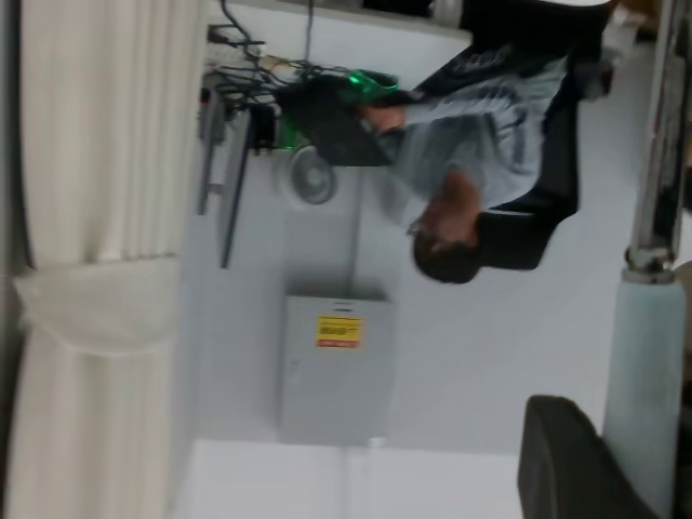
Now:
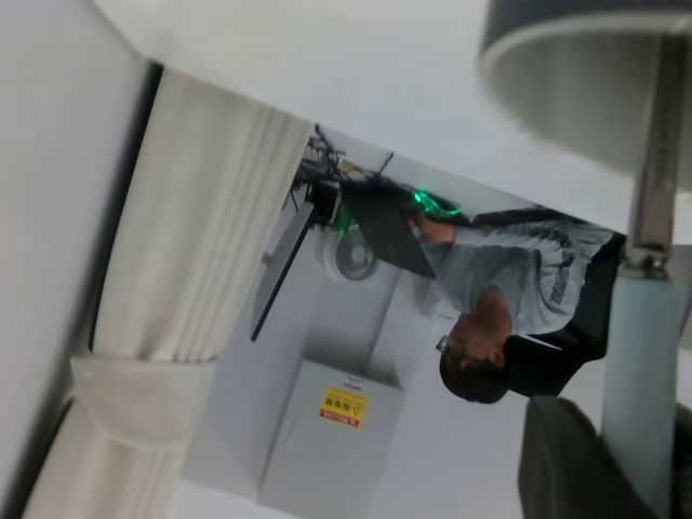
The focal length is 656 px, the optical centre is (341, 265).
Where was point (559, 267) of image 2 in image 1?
[514, 126]
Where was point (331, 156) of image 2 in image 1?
[251, 50]
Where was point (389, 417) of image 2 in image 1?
[385, 332]
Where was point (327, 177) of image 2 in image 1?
[257, 89]
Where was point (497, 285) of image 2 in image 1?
[457, 163]
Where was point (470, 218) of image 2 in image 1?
[415, 94]
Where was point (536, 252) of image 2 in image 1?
[488, 116]
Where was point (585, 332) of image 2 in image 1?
[552, 192]
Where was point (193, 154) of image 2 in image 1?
[79, 19]
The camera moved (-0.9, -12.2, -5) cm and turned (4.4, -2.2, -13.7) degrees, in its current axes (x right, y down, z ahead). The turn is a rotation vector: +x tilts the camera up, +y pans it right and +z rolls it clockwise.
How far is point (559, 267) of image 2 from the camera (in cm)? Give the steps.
In image 1: (514, 126)
Lens distortion: small
Corrected for the turn = (514, 126) rotated by (-4.4, 2.2, 13.7) degrees = (561, 224)
Parallax in y = 224 - 267 = -43 px
Pixels from centre = 224 - 265 = -41 px
Depth = (focal length * move down - pixels from centre * move ahead) / parallax = (656 * (-12.2) - (-41) * (-5)) / (-43) = (-8003.2 - 205) / (-43) = -8208.2 / (-43) = 190.9 cm
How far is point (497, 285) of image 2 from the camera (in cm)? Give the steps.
In image 1: (457, 163)
Lens distortion: small
Corrected for the turn = (457, 163) rotated by (-4.4, 2.2, 13.7) degrees = (497, 246)
Parallax in y = 246 - 285 = -39 px
Pixels from centre = 246 - 265 = -19 px
Depth = (focal length * move down - pixels from centre * move ahead) / parallax = (656 * (-12.2) - (-19) * (-5)) / (-39) = (-8003.2 - 95) / (-39) = -8098.2 / (-39) = 207.6 cm
